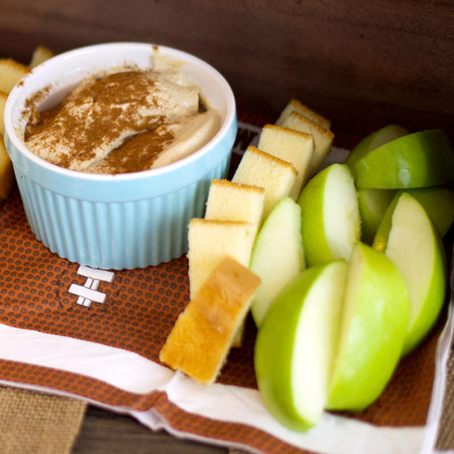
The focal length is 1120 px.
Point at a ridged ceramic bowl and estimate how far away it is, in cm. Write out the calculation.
Position in the image: (115, 198)
Edge pixels: (112, 267), (120, 42)
Span in pixels = √((120 − 112)² + (267 − 42)²) = 225 px
True span ≈ 9.5 cm
Depth = focal length × true span / span in pixels = 1120 × 9.5 / 225 = 47.3 cm
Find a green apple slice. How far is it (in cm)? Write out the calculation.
Position in the image: (300, 346)
Edge pixels: (282, 423), (321, 265)
Span in pixels = √((321 − 282)² + (423 − 265)²) = 163 px
True span ≈ 6.1 cm
Depth = focal length × true span / span in pixels = 1120 × 6.1 / 163 = 41.9 cm
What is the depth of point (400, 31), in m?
0.51
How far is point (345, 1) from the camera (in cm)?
51.2
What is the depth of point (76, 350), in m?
0.46
